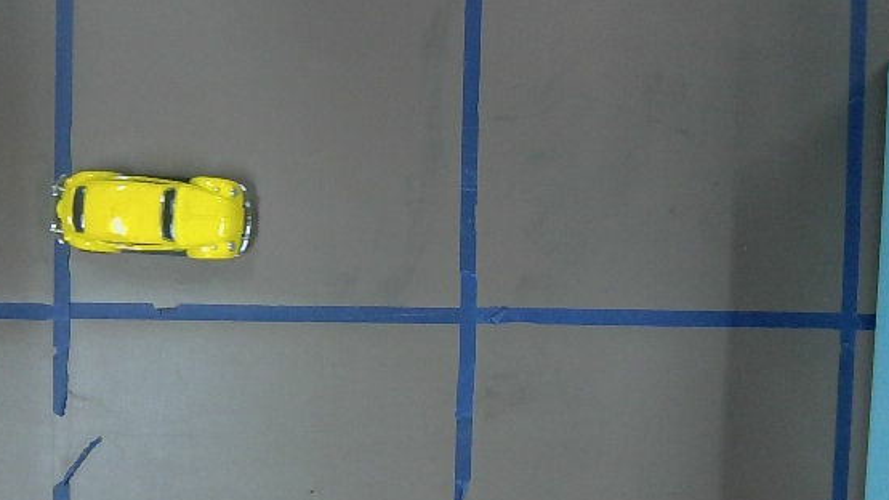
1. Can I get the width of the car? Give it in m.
0.043 m.
